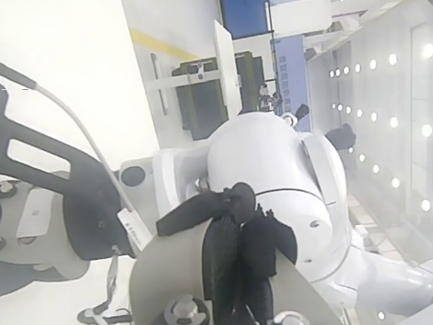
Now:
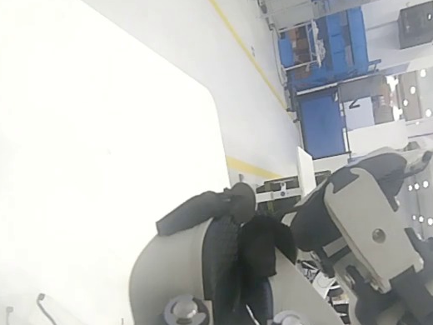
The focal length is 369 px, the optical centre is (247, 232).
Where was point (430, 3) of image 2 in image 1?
out of view
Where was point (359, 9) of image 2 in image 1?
out of view
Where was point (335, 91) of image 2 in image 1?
out of view
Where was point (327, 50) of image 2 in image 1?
out of view
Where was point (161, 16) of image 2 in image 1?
out of view
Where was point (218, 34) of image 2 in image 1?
out of view
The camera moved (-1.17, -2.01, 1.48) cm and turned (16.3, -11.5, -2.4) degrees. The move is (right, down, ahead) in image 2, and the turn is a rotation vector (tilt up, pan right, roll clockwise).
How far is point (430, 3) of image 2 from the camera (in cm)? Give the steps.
In image 1: out of view, so can't triangulate
Depth by eye ≈ 457.1 cm
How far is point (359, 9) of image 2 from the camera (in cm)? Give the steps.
In image 1: out of view, so can't triangulate
Depth by eye ≈ 486.6 cm
